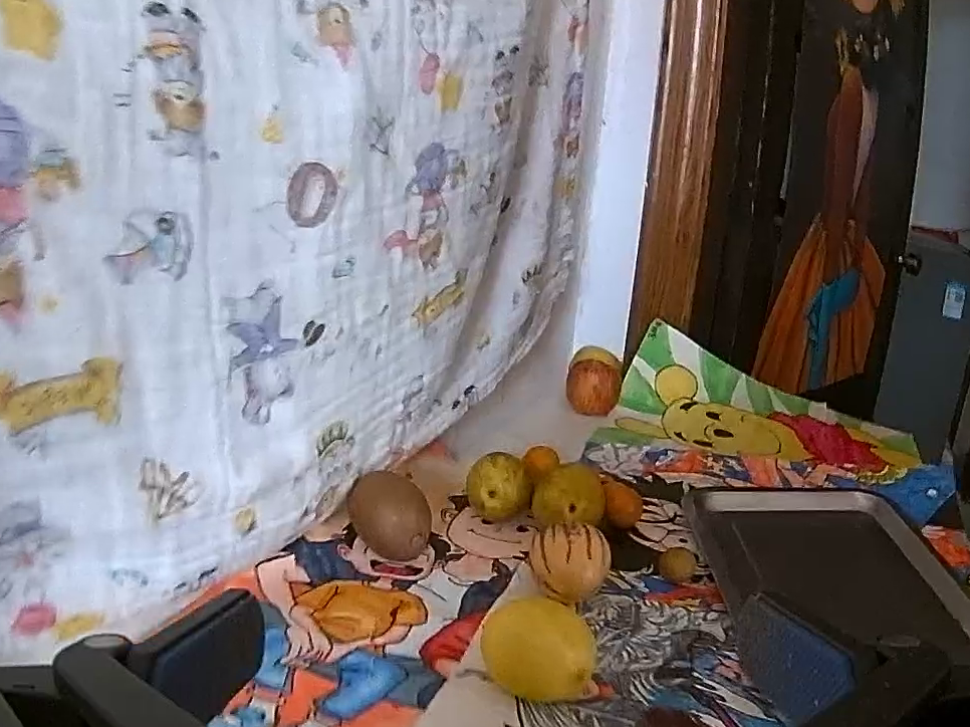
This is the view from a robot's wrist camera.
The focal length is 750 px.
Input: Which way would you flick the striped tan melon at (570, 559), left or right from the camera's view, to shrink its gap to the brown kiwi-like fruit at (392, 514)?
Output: left
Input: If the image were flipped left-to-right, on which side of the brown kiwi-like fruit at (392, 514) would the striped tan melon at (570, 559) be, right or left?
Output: left
